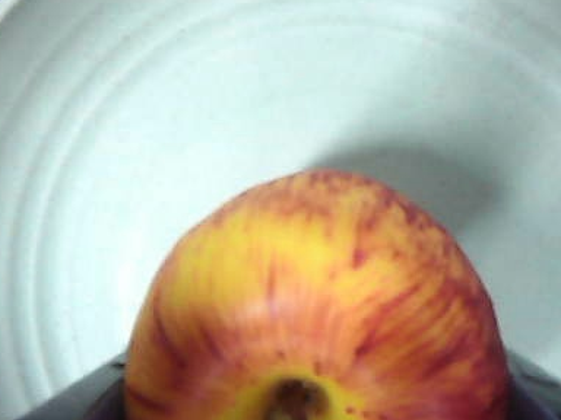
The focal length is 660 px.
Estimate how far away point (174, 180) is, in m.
0.16
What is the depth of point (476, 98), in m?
0.16
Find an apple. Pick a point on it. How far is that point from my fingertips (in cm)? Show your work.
Where the fingertips would meet: pixel (316, 361), depth: about 13.4 cm
Apple: pixel (316, 381), depth: about 9.6 cm
Forward = object depth - fingertip depth = 9.6 - 13.4 = -3.8 cm
Right of the fingertips: about 0.0 cm
Down from the fingertips: about -0.4 cm
Total distance = sqrt(forward^2 + right^2 + down^2) = sqrt((-3.8)^2 + 0.0^2 + (-0.4)^2) = 3.8 cm
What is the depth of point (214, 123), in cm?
16.1
